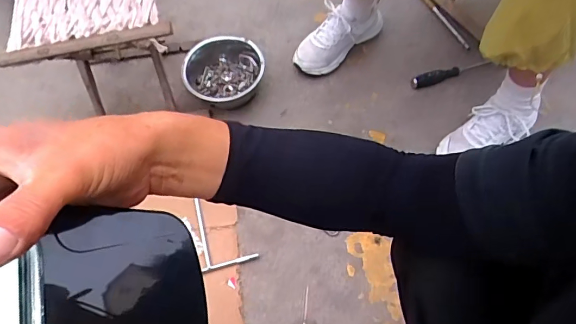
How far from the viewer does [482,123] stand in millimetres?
854

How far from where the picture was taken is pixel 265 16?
1.107m

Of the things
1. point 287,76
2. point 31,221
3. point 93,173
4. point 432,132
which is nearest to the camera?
point 31,221

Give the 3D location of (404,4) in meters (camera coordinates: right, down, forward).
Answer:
(0.303, -0.411, 1.129)

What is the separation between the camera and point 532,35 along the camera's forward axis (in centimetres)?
64.7

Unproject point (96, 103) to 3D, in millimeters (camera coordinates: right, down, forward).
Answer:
(-417, -128, 944)

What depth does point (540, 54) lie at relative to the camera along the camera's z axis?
0.668 m

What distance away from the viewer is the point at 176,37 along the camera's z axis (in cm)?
110.3

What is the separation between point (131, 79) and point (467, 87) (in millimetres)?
797

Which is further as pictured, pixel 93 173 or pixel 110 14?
pixel 110 14

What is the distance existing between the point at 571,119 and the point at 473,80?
0.782 ft

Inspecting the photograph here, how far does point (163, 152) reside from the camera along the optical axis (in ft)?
0.931

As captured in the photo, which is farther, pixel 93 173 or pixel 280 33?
pixel 280 33

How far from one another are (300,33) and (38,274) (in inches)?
38.28

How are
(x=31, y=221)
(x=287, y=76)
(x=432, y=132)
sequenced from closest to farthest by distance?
1. (x=31, y=221)
2. (x=432, y=132)
3. (x=287, y=76)

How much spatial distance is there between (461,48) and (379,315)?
2.211 feet

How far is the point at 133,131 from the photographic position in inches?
10.40

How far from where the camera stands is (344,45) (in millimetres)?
1002

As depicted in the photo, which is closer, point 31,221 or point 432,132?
point 31,221

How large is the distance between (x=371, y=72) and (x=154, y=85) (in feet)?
1.688

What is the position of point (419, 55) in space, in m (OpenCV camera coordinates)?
(0.318, -0.259, 1.053)

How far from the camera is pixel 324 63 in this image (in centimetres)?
100.4

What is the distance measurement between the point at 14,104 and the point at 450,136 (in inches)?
39.91
